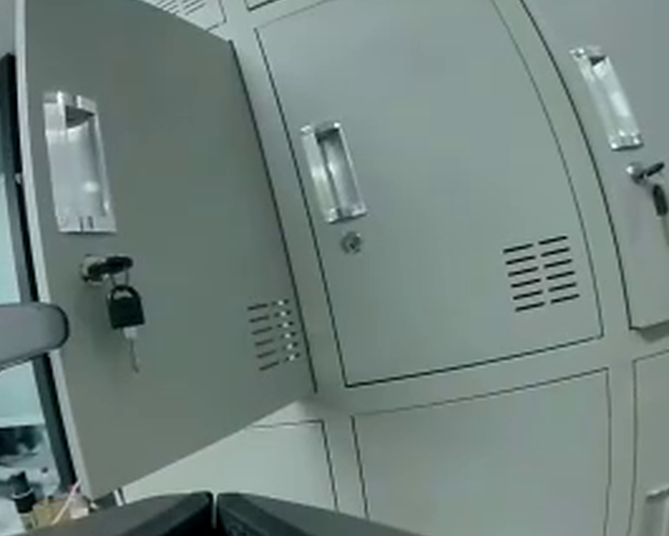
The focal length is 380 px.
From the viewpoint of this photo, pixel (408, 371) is 0.377 meters away.
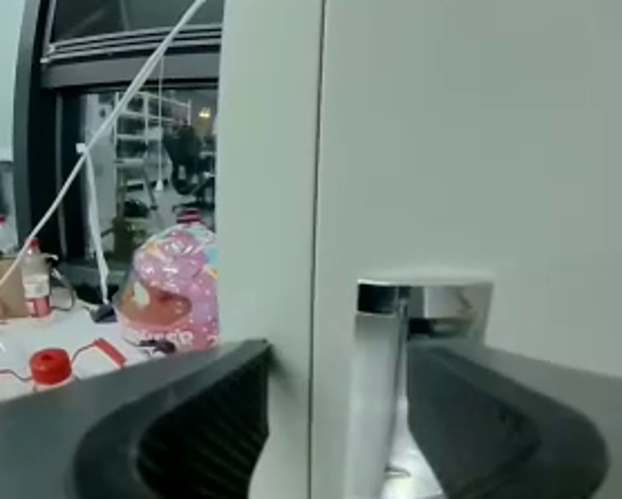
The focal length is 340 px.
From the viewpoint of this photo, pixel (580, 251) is 0.092 meters away.
